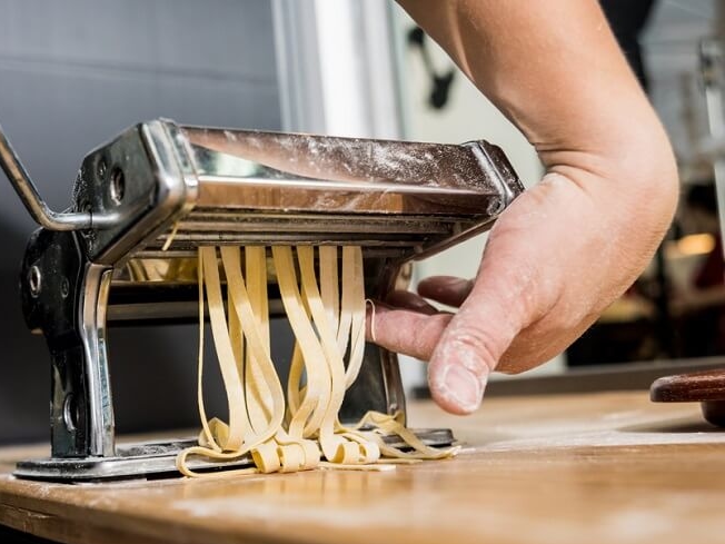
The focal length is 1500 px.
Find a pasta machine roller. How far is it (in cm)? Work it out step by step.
Position in the image: (218, 207)
Edge pixels: (22, 300), (512, 171)
Span in the image = sqrt((512 - 22)^2 + (300 - 171)^2) = 507 px
Actual span ≈ 21.4 cm
Depth = focal length * actual span / span in the image = 1500 * 21.4 / 507 = 63.3 cm
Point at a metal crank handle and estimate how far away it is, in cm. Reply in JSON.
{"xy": [5, 145], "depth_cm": 59.1}
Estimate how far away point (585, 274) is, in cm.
63.7
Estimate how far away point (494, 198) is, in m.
0.656
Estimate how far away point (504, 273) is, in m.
0.609
